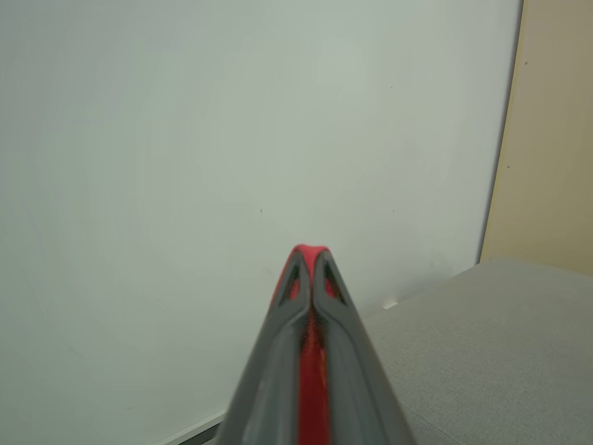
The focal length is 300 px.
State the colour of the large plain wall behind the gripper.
The wall is white, with a slight greenish-grey tint.
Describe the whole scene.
Two grey gripper fingers come together in the foreground, with something bright red showing between and behind them. Behind them is a large, plain pale wall with a few small dark specks, and a beige panel stands at the right edge. A flat grey surface with a fine texture fills the lower right.
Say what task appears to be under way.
No clear task can be made out, as the gripper is just pointing towards a mostly bare area.
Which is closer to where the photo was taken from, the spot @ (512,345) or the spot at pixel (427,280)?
It looks like the spot @ (512,345) is nearer.
